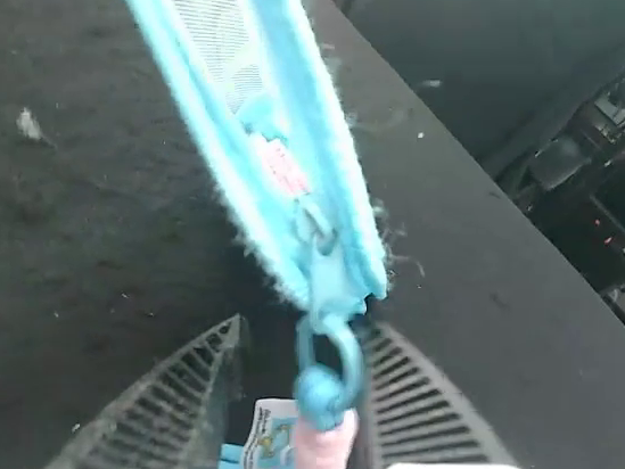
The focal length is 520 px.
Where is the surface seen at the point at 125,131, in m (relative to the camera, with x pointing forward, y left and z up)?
(0.273, 0.100, 0.055)

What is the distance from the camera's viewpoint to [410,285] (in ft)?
1.010

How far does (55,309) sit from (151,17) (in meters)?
0.129

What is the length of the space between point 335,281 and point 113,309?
0.118m

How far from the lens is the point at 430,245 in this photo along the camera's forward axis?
34.1 cm

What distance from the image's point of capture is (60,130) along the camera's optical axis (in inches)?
9.94

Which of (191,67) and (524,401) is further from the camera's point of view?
(524,401)

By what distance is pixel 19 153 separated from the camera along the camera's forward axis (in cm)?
23.3

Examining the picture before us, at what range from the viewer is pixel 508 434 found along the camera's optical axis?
0.276 metres

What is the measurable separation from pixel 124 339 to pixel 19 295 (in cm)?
4.2

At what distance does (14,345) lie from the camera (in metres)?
0.181

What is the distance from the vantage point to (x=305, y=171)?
0.430 ft

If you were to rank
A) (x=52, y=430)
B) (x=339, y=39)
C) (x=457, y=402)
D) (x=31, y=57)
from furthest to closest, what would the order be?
(x=339, y=39), (x=31, y=57), (x=52, y=430), (x=457, y=402)

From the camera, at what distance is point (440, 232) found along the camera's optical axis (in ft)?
1.162

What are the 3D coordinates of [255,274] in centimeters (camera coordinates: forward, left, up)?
(25.3, 2.8, -2.0)

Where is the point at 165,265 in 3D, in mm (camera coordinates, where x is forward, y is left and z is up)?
(232, 67, -14)

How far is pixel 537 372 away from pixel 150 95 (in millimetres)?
283

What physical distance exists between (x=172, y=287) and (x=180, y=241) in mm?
27

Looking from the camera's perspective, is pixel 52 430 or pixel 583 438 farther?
pixel 583 438

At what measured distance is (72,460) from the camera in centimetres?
8.1

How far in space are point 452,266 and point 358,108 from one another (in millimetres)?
144

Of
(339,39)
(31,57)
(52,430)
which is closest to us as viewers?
(52,430)

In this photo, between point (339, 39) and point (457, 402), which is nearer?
point (457, 402)
